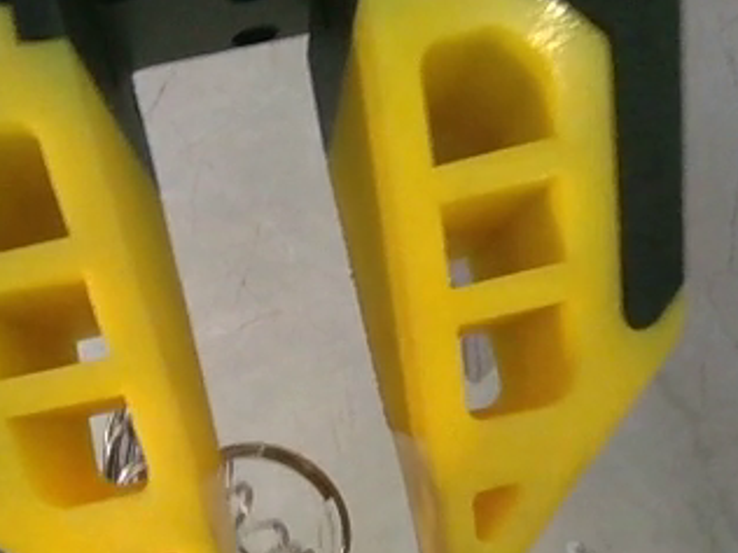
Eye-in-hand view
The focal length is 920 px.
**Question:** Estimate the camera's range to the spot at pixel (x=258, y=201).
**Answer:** 301 mm

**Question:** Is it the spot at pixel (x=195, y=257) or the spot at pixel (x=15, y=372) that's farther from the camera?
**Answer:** the spot at pixel (x=195, y=257)

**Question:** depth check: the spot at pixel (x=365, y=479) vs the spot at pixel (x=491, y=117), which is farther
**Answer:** the spot at pixel (x=365, y=479)

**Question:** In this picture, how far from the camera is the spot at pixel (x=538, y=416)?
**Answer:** 86 mm

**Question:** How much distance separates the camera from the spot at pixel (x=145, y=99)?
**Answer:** 318 mm

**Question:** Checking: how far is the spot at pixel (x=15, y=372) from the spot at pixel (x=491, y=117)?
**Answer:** 50 mm

